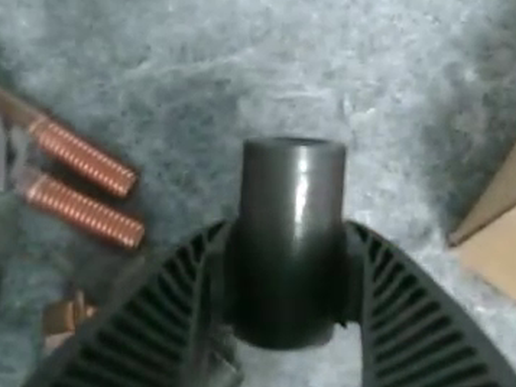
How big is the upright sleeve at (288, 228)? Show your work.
Real span ~ 3.8 cm
Edge pixels: (282, 350), (294, 138)
Span in pixels = sqrt((294 - 282)**2 + (350 - 138)**2) = 212 px
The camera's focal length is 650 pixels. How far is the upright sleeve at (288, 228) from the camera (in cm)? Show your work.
Distance from the camera = focal length * real span / span in pixels = 650 * 3.8 / 212 = 11.7 cm
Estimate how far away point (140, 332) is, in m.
0.092
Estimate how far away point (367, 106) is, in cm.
18.7
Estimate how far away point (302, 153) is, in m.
0.120
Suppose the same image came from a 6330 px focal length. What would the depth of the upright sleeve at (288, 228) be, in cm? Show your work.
Distance from the camera = focal length * real span / span in pixels = 6330 * 3.8 / 212 = 113.5 cm
